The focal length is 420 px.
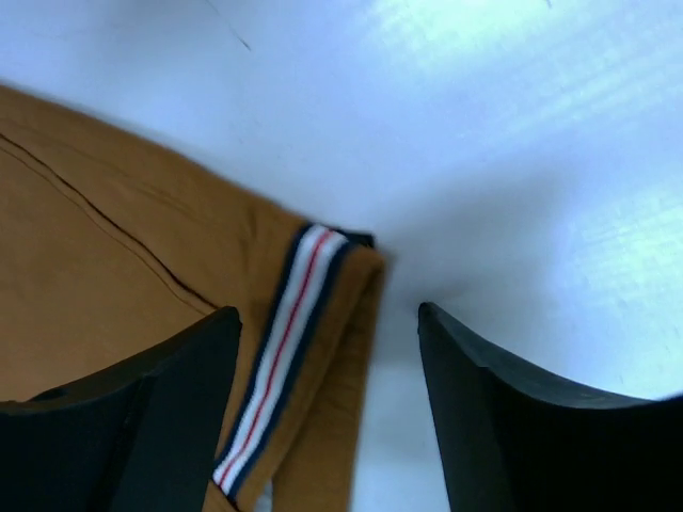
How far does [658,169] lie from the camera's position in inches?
4.39

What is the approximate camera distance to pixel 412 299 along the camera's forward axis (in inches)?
5.96

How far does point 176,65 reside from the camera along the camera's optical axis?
150mm

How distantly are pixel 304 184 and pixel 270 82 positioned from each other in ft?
0.116

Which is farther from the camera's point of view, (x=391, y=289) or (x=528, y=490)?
(x=391, y=289)

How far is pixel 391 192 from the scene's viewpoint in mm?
140

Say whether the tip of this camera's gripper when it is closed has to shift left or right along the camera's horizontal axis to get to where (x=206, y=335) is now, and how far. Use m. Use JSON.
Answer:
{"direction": "left", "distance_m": 0.032}

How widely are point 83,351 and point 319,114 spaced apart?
0.600 ft

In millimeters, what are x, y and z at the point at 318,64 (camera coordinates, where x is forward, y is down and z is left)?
(133, -62, 8)

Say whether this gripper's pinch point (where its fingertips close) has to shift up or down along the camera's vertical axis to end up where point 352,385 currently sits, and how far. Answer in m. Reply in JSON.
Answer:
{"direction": "down", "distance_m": 0.032}

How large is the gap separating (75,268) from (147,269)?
47 mm

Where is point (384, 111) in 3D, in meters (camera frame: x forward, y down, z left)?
(0.131, -0.046, -0.013)

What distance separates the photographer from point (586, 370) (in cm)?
13.8

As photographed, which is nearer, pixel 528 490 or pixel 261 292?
pixel 528 490

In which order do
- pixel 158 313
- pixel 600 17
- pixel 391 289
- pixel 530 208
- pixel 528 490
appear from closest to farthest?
pixel 528 490 < pixel 600 17 < pixel 530 208 < pixel 391 289 < pixel 158 313

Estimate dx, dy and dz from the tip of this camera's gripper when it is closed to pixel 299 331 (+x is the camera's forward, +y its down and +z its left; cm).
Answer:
(1.5, 0.9, 1.2)

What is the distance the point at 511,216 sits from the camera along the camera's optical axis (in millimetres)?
129

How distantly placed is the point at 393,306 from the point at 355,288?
0.016 m

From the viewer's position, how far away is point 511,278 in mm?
136

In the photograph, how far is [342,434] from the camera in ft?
0.600

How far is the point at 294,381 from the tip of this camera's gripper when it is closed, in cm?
4.2

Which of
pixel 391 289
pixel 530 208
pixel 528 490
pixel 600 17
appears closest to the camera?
pixel 528 490

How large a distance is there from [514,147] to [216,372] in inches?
4.18

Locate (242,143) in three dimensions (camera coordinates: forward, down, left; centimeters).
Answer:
(15.2, -4.2, 3.6)

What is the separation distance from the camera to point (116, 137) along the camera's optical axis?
0.552 feet

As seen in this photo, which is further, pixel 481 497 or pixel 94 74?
pixel 94 74

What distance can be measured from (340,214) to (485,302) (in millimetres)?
58
